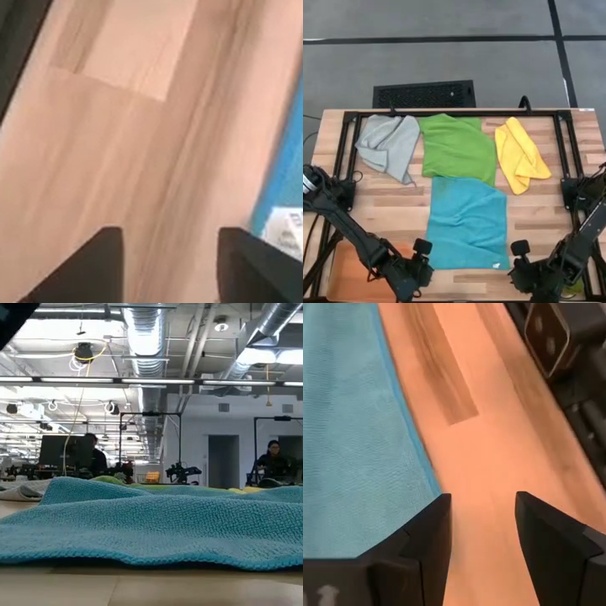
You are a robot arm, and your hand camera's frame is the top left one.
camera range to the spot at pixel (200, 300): 193 mm
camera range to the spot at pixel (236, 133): 212 mm
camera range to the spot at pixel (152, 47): 218 mm
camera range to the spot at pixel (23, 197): 197 mm
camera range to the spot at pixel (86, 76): 212 mm
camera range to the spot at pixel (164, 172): 205 mm
